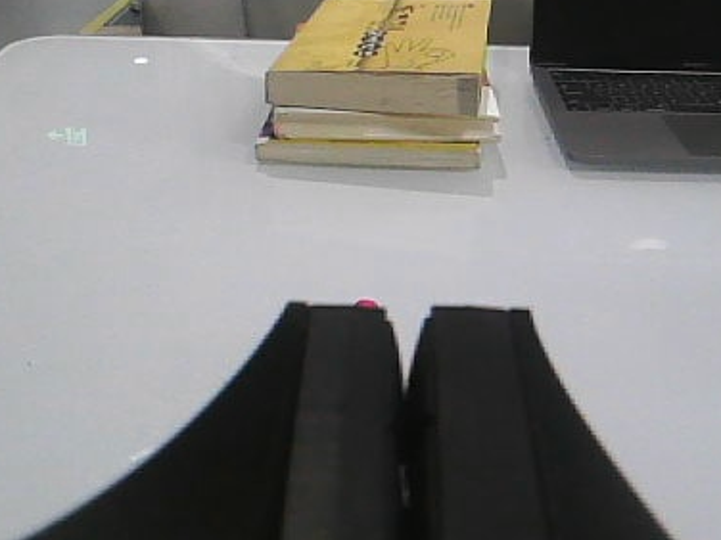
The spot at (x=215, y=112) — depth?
I'd estimate 0.730 m.
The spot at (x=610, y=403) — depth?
I'd estimate 0.417 m.
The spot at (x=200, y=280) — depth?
I'd estimate 0.507 m.
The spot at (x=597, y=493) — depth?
I'd estimate 0.083 m.
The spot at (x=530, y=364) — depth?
I'd estimate 0.102 m.
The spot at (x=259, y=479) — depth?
I'd estimate 0.082 m.
